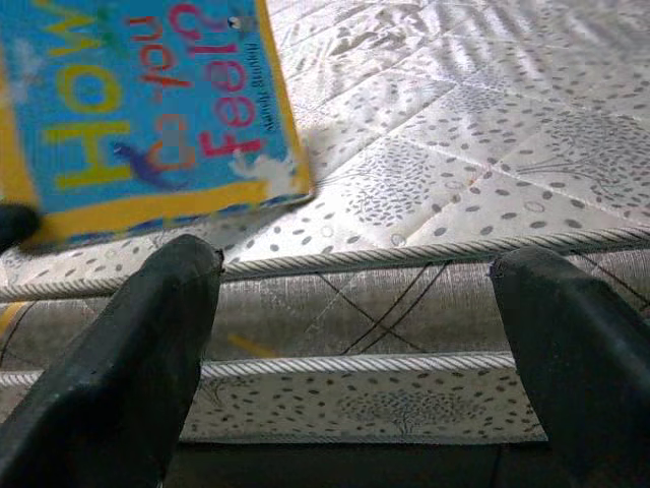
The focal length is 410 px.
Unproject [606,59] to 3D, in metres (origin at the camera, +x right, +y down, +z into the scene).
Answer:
(0.240, -0.154, 0.355)

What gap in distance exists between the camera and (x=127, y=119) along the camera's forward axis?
247 millimetres

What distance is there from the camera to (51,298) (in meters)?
0.284

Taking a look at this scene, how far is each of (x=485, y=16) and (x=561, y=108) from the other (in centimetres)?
23.5

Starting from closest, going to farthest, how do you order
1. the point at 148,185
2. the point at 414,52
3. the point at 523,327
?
the point at 523,327, the point at 148,185, the point at 414,52

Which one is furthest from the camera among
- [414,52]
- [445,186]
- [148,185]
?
[414,52]

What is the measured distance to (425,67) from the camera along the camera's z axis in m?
0.421

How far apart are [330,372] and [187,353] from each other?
20.7 centimetres

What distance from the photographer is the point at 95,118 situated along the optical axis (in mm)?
238

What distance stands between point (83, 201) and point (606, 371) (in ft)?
0.812

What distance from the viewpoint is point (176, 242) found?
3.55 inches

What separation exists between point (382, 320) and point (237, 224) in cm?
12.7

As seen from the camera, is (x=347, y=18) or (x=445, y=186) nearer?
(x=445, y=186)

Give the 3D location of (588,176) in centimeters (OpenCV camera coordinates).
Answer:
(16.3, -3.9, 25.7)

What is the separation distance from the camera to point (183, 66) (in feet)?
0.878

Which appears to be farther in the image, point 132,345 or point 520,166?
point 520,166

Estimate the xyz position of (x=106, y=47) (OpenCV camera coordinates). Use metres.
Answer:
(-0.130, -0.114, 0.245)

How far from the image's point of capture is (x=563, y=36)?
0.405 m

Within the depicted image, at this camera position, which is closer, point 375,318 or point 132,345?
point 132,345

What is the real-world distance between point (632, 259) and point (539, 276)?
0.593ft

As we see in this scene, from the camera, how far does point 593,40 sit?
1.267 ft

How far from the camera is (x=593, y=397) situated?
0.065 meters
